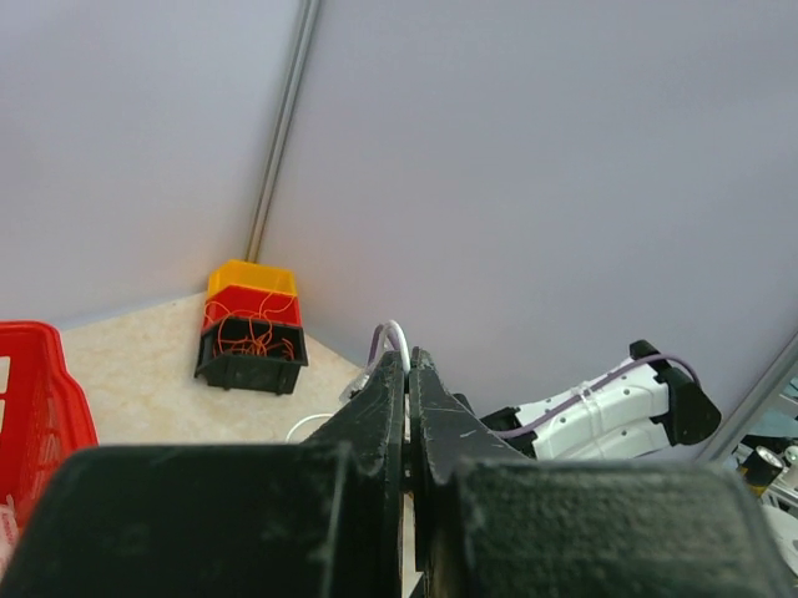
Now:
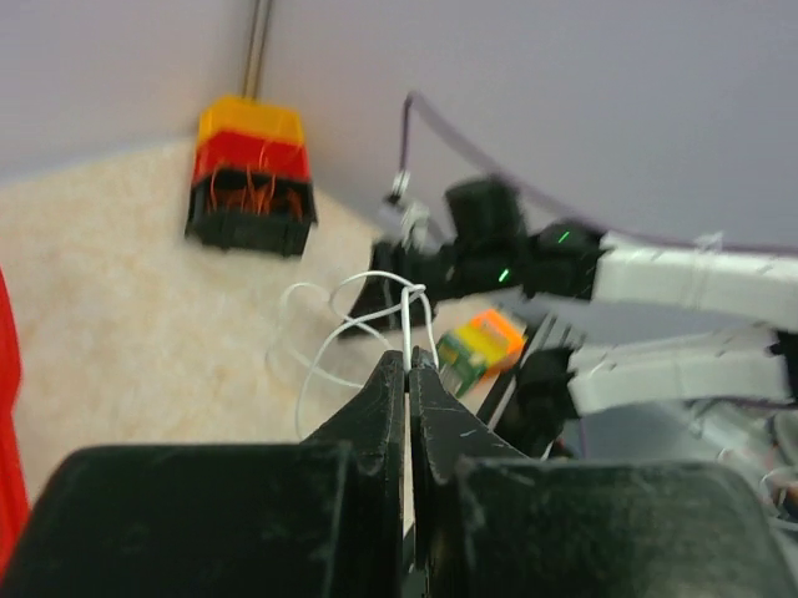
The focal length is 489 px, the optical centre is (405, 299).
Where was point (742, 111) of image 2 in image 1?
[637, 270]
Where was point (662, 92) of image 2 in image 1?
[577, 257]
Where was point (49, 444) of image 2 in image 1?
hidden
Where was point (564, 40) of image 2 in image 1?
[500, 220]
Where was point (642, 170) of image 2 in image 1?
[572, 314]
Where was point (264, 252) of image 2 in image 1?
[261, 389]
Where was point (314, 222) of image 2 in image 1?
[304, 363]
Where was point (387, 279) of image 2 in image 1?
hidden
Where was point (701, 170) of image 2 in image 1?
[616, 313]
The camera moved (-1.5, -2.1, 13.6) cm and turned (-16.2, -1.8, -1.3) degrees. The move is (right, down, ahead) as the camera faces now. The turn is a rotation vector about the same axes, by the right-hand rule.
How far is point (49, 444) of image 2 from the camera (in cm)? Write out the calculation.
Same point in image 1: hidden, so can't triangulate
Estimated depth ≈ 45.3 cm
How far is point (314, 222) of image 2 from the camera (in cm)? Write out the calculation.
Same point in image 1: (304, 363)
Lens distortion: small
Without the rotation = (304, 363) rotated by (16.2, 1.8, 1.3) degrees = (320, 222)
Parallax in x = 320 - 314 = 6 px, too small to triangulate
Estimated depth ≈ 72.5 cm
